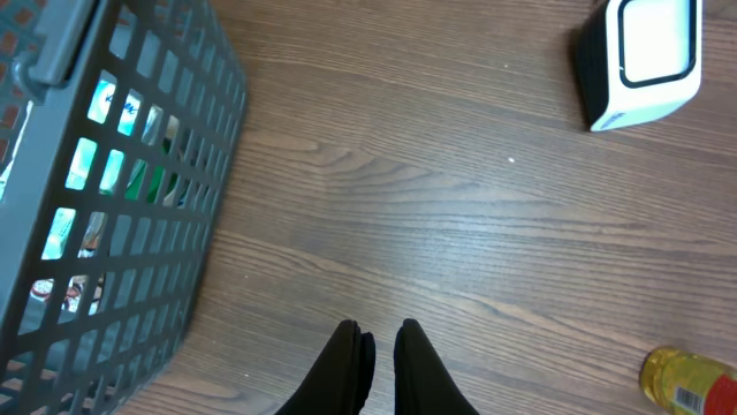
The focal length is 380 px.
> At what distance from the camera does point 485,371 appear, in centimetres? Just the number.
39.4
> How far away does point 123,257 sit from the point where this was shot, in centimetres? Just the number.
23.8
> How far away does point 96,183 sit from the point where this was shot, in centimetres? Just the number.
19.5
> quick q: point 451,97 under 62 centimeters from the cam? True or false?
true
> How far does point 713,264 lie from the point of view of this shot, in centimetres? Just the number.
39.7
